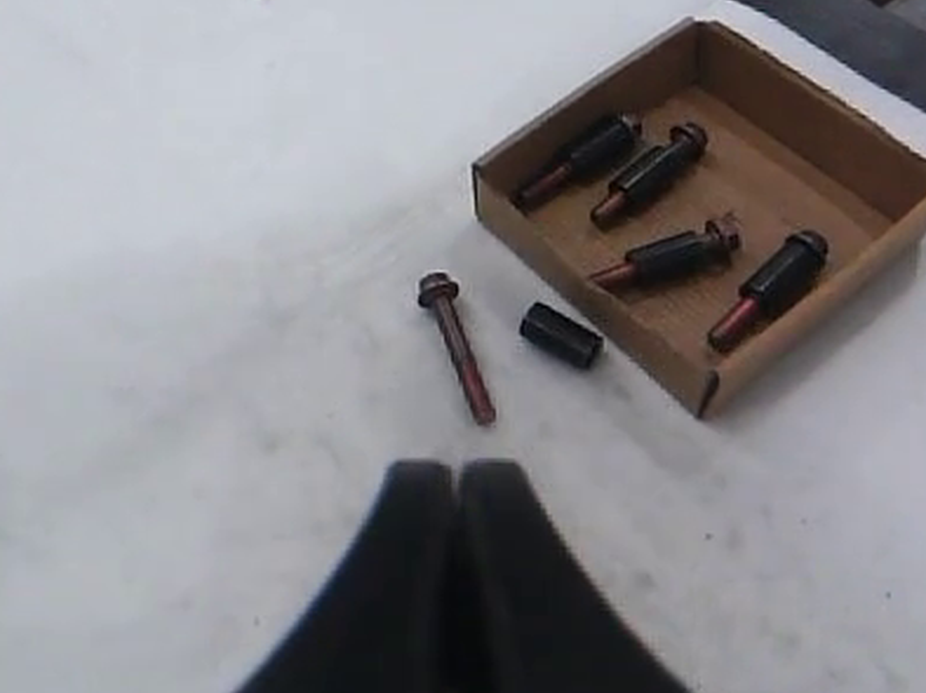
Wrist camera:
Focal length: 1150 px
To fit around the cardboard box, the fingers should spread 0.158 m.
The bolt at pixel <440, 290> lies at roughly 0.516 m from the camera.
